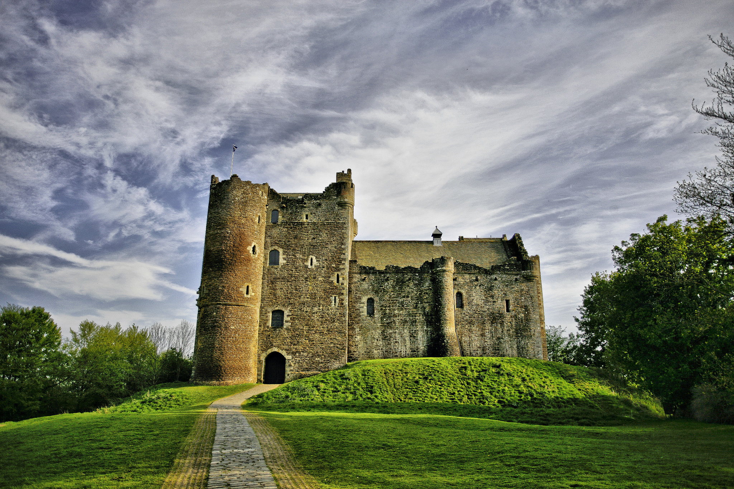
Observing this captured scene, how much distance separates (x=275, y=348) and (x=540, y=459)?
919 inches

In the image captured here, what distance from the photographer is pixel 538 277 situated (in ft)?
119

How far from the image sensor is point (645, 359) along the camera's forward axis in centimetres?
2539

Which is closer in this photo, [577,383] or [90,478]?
[90,478]

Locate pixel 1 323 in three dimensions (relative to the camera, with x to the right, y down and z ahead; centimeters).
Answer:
(-2969, 644, 3759)

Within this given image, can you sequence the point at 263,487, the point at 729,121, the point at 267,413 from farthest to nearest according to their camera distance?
the point at 267,413, the point at 729,121, the point at 263,487

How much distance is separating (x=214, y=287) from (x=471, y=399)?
18.0 m

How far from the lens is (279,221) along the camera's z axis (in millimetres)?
35469

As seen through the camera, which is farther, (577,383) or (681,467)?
(577,383)

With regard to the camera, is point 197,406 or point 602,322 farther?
point 602,322

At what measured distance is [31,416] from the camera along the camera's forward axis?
36094 mm

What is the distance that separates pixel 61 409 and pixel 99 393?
284cm

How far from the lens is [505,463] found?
1188 cm

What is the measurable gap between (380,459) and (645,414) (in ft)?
64.1

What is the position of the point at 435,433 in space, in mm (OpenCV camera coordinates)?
(2394, 6589, 16141)

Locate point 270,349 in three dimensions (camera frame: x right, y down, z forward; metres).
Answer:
(-6.78, 7.37, 32.59)

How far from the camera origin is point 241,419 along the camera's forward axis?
18.3 meters

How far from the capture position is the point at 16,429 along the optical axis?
16.7m

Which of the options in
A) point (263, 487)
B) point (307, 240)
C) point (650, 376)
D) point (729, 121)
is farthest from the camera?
point (307, 240)

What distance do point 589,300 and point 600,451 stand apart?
30.9m

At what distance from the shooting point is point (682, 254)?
69.8 feet

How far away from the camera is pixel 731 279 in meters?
20.5

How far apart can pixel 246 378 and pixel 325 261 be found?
32.4 feet
